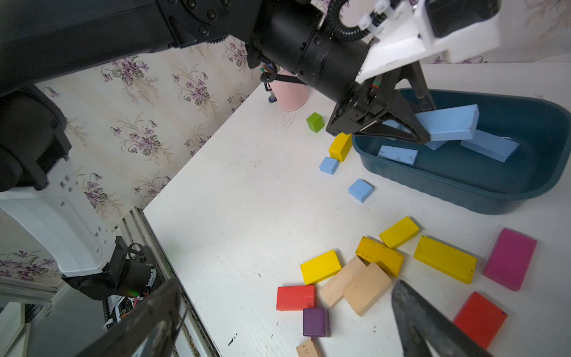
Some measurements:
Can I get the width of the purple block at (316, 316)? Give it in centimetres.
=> 3.4 cm
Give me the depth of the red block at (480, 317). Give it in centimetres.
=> 21.7 cm
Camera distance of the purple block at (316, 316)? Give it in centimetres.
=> 26.5 cm
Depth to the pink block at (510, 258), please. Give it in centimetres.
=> 23.3 cm
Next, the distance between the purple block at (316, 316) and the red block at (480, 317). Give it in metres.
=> 0.181 m
